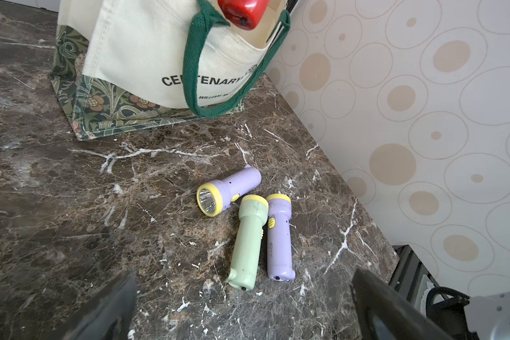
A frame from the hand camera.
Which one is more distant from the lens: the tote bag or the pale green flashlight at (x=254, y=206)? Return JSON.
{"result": "pale green flashlight"}
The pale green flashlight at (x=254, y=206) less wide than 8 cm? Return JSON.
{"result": true}
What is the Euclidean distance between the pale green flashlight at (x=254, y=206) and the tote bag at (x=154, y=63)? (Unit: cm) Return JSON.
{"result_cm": 21.9}
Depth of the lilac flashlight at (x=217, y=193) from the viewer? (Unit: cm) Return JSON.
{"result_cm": 30.2}
